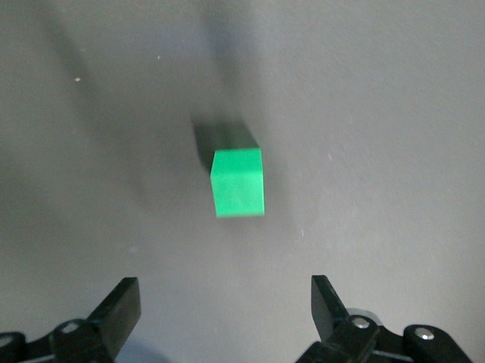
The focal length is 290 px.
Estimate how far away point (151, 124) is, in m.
0.21
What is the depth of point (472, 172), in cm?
23.2
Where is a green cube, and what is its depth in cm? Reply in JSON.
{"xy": [236, 172], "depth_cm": 19.5}
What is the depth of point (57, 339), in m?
0.10
